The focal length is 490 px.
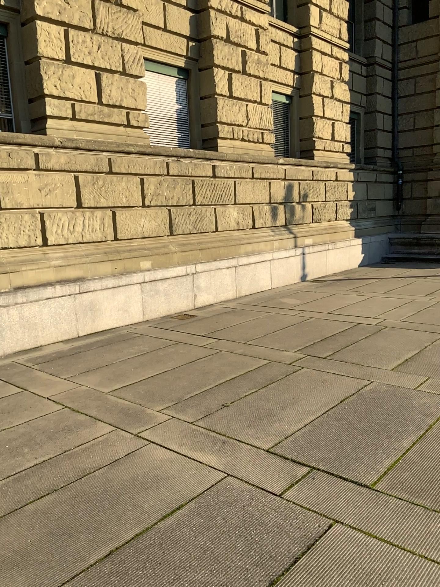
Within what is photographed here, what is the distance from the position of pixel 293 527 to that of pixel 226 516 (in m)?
0.36

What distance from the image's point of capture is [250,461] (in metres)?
3.19

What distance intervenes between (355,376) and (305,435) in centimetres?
137

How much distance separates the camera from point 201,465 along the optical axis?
3158 millimetres

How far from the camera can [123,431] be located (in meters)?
3.74

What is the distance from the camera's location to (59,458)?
3.34m

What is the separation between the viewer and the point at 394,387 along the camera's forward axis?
431 cm

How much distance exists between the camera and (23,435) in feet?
12.1

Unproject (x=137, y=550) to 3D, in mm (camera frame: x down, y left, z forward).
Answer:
(1285, 398, 2379)

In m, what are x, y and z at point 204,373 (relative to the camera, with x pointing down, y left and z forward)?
(0.89, 0.15, 5.00)

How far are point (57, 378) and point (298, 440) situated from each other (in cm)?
266

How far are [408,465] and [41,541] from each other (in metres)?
2.07

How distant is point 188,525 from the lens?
8.36ft

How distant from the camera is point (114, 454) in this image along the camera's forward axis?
3.37m

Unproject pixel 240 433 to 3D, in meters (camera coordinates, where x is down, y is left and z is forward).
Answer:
(1.08, -0.16, 3.60)

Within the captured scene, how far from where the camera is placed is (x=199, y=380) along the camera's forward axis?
4.80m
